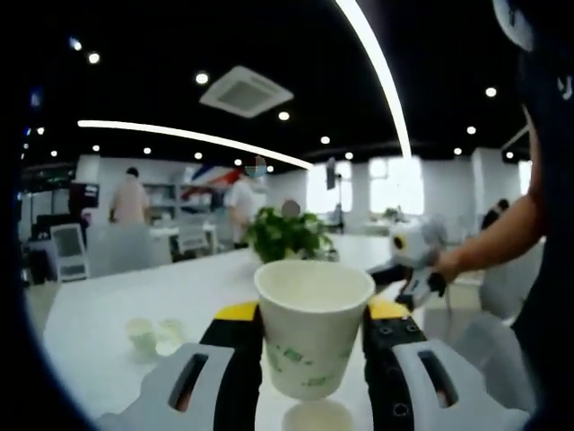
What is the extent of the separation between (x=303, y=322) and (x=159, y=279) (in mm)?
908

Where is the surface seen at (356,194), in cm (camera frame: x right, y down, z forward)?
(149.2, -78.5, 551.7)

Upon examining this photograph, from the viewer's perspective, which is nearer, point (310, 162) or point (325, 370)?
point (325, 370)

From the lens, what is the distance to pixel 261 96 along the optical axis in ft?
6.573

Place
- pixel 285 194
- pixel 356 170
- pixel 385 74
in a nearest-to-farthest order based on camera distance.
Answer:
pixel 385 74
pixel 356 170
pixel 285 194

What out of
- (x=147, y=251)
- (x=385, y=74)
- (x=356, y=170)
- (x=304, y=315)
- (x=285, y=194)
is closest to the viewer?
(x=304, y=315)

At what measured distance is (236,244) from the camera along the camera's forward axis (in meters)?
1.582

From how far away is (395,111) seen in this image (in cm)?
235.6

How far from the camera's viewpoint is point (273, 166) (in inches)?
260.84

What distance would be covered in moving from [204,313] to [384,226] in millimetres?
3066

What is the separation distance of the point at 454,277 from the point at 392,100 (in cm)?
266.1

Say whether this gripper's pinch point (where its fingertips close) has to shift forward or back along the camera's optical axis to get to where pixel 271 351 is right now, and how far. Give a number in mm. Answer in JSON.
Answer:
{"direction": "back", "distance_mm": 33}

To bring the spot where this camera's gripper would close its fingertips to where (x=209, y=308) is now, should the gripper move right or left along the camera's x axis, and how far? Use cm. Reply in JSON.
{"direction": "left", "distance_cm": 29.9}

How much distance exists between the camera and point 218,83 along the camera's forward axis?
1.601 meters

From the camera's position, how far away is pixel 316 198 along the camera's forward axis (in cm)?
603.4

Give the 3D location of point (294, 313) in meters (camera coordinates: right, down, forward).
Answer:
(-0.005, 0.040, 0.075)

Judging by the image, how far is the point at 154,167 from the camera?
12.230 ft

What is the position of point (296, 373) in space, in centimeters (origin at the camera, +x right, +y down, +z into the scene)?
(-0.6, 8.9, 8.6)

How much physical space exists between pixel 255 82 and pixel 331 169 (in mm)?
1377

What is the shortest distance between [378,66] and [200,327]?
2.376m

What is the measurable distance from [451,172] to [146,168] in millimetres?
8071

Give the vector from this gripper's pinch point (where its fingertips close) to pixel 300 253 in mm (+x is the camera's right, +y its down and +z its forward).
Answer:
(-24, 87, 675)

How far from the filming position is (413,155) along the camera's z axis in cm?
457.9

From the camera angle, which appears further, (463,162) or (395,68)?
(463,162)

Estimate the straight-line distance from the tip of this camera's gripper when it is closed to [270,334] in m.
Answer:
0.041

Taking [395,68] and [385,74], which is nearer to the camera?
[385,74]

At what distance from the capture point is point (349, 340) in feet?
0.283
